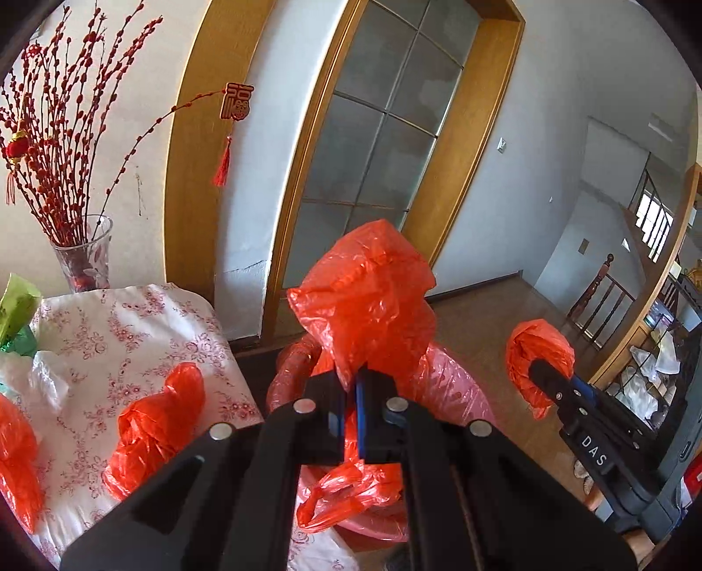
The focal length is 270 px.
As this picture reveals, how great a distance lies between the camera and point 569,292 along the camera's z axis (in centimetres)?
356.6

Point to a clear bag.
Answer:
[48,378]

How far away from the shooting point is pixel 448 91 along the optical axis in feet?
3.829

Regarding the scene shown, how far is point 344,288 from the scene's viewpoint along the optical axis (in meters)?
0.119

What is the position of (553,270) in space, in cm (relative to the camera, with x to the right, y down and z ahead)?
(369.1, -28.9, 384.4)

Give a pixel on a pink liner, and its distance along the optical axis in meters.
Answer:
(456,387), 0.348 meters

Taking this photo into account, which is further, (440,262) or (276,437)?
(440,262)

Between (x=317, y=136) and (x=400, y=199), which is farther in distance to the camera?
(x=400, y=199)

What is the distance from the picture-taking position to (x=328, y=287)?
0.392 feet

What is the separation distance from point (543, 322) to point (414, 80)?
1.387 m

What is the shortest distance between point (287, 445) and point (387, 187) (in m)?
1.497

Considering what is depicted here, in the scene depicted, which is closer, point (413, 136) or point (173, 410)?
point (173, 410)

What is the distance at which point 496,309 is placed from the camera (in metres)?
2.251

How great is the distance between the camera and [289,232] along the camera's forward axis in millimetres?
856

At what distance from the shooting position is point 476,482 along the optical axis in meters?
0.051

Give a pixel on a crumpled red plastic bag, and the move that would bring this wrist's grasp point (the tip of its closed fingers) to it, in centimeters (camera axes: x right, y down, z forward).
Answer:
(369, 290), offset (0.9, -3.3, -0.9)

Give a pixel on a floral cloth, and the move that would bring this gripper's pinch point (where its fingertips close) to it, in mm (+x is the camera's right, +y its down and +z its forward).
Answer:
[132,334], offset (-248, 20, 102)

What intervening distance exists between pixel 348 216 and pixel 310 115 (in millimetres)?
764

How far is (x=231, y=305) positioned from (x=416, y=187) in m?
1.238

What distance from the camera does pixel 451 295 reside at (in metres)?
2.116

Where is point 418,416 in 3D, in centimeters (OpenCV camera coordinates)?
(2.2, 4.0, 7.4)
